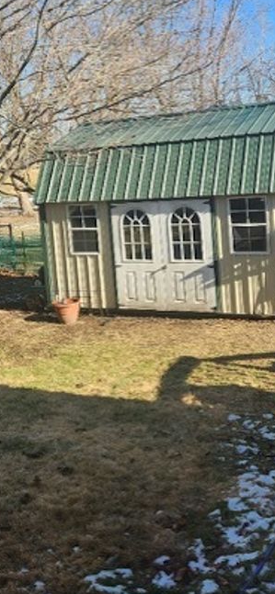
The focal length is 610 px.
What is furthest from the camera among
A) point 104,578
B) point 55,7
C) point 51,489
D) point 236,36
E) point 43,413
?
point 236,36

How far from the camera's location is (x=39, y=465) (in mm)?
5776

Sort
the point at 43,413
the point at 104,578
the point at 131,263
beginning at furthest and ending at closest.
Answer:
the point at 131,263 → the point at 43,413 → the point at 104,578

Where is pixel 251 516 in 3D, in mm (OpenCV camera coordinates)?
(844, 1612, 4680)

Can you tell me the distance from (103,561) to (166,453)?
1699 millimetres

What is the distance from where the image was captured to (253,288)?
35.2ft

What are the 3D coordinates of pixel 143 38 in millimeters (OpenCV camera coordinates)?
(125, -5040, 11428)

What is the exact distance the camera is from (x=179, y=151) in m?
11.0

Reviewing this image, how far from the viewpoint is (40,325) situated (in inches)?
457

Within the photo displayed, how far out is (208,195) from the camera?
10456mm

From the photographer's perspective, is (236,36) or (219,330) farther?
(236,36)

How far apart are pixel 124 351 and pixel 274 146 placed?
4.26 m

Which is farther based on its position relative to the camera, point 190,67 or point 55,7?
point 190,67

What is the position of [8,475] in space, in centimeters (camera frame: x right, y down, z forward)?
(-114, 157, 558)

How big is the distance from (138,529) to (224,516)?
655 mm

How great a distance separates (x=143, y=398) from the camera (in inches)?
291

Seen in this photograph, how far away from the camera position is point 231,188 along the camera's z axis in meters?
10.3

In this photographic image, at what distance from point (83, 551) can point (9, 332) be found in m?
7.08

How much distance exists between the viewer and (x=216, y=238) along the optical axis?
10.7 meters

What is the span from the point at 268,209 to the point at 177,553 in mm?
7068

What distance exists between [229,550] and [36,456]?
2286mm

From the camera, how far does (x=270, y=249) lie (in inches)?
410

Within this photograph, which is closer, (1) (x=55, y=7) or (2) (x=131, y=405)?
(2) (x=131, y=405)
